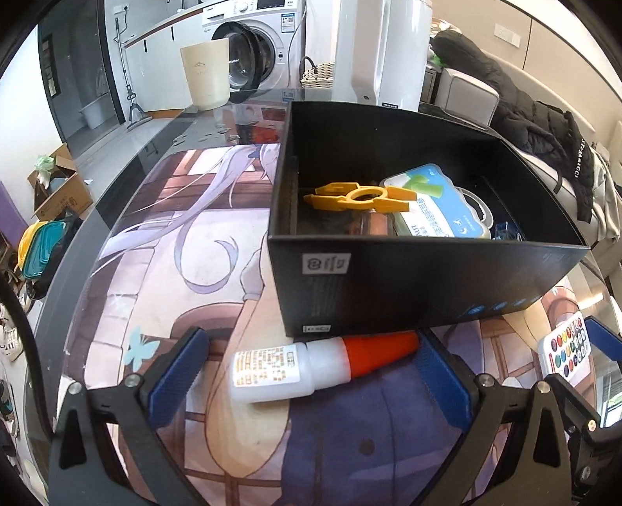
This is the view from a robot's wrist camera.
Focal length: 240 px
- how far past the black box seen at (425, 280) is the printed mat seen at (163, 241), depth-wise
[centimeters] Answer in a sentence.
- The camera's distance to the printed mat seen at (163, 241) is greater than its distance to the black box seen at (425, 280) by 7.7 cm.
- Pick the farther one: the blue-and-green blister pack seen at (437, 206) or the glue bottle seen at (311, 370). Answer in a sentence.
- Seen from the camera, of the blue-and-green blister pack seen at (437, 206) and the glue bottle seen at (311, 370) the further one is the blue-and-green blister pack.
- Distance from camera: which is greater, the spot at pixel (358, 189) or the spot at pixel (218, 430)? Answer in a sentence.
- From the camera's viewpoint, the farther of the spot at pixel (358, 189) and the spot at pixel (218, 430) is the spot at pixel (358, 189).
